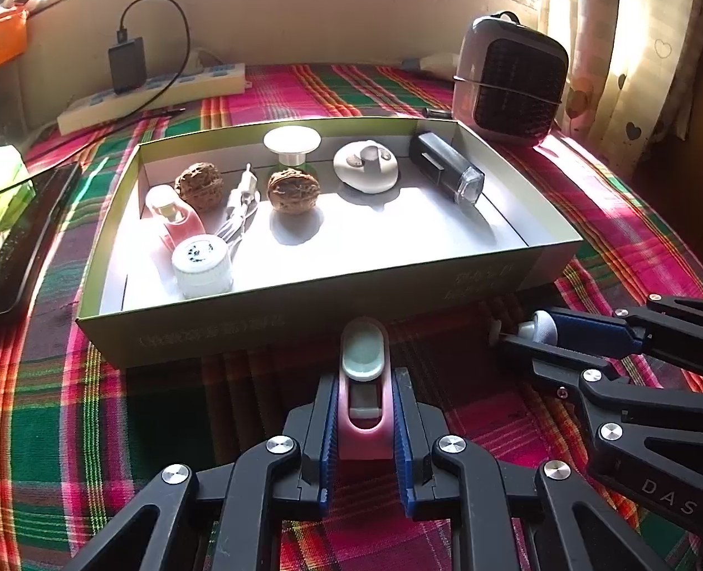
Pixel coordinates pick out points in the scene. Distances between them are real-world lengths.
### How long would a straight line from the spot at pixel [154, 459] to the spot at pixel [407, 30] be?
about 63.5 centimetres

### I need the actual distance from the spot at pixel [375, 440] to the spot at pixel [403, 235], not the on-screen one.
about 12.5 centimetres

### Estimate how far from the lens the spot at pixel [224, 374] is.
about 12.9 centimetres

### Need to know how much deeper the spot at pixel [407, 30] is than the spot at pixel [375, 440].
about 36.2 centimetres

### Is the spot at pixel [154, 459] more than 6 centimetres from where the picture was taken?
yep

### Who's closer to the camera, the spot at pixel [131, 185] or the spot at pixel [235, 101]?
the spot at pixel [131, 185]

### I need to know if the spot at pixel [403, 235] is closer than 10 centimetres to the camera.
nope

